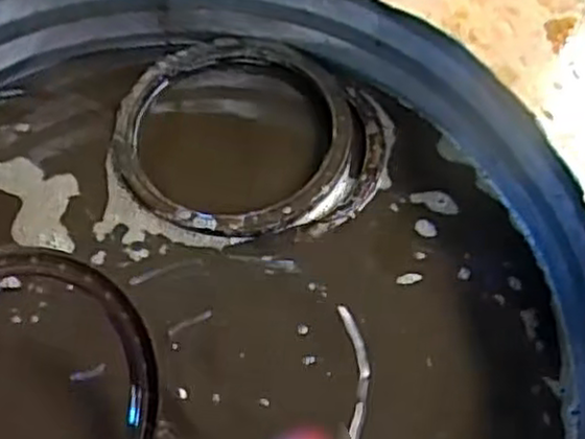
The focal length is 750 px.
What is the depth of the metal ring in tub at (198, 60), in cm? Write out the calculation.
Edge pixels: (111, 140), (356, 140)
Actual size ≈ 19.4 cm
Apparent size = 356 − 111 = 245 px
Distance from the camera = focal length × actual size ÷ apparent size = 750 × 19.4 ÷ 245 = 59.4 cm
